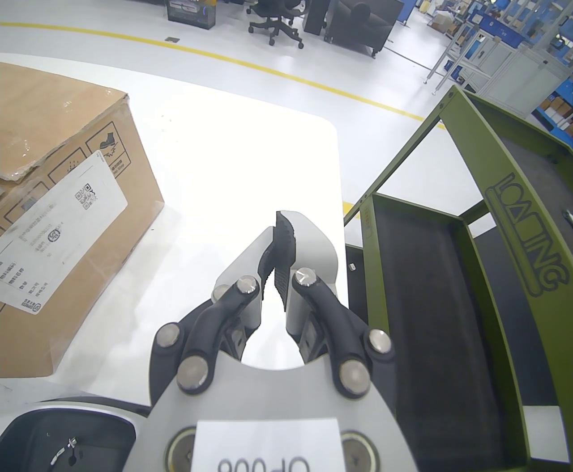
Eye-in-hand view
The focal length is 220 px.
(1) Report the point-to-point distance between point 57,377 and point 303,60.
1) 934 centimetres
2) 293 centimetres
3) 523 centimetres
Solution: 2)
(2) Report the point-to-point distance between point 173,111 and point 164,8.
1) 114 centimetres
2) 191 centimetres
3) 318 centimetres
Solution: 3)
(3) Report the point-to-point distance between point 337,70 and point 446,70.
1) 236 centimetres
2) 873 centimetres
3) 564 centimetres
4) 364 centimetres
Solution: 1)
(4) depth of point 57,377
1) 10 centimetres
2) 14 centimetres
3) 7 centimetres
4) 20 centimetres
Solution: 4)
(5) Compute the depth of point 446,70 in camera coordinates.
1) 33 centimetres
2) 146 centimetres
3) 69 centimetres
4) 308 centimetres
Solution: 4)
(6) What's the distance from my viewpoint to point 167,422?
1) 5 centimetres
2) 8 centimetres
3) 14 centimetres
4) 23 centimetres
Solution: 1)
